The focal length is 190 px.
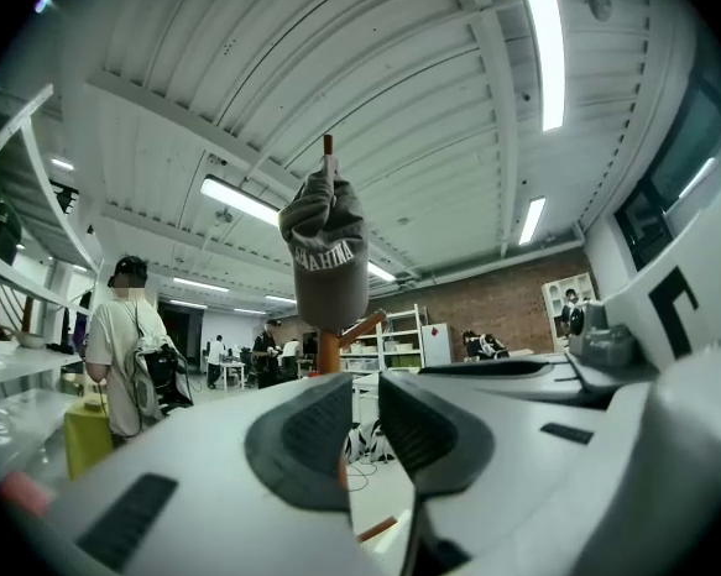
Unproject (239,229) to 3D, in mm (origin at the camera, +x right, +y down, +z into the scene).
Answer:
(-1646, -795, 2206)

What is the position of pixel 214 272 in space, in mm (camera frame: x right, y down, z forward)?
(-2976, -308, 3232)

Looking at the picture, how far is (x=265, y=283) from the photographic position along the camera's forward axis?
4071 mm

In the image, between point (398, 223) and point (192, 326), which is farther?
point (192, 326)

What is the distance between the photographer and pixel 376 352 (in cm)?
398.7

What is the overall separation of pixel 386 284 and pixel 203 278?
13.439 feet

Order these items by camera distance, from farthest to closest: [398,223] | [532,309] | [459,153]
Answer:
[532,309], [398,223], [459,153]

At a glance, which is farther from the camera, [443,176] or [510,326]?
[510,326]

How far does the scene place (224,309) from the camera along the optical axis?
161.41 inches

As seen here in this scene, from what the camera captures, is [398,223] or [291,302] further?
[291,302]

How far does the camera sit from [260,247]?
2716 mm

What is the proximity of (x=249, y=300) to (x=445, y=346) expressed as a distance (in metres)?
4.716

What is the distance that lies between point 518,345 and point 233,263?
5.685 meters

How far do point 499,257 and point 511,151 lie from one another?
9.037 ft

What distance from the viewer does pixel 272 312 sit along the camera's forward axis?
480.6 cm

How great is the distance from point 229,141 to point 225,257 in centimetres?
200.2

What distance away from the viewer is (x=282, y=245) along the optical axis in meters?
2.729

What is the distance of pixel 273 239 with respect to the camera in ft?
8.342

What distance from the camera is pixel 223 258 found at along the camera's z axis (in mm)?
2788

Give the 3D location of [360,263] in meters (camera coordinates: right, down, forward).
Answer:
(0.000, -0.033, 0.250)

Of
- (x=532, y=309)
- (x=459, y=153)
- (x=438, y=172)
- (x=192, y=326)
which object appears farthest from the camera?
(x=192, y=326)

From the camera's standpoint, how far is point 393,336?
402.7 cm

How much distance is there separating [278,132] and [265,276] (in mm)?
3046
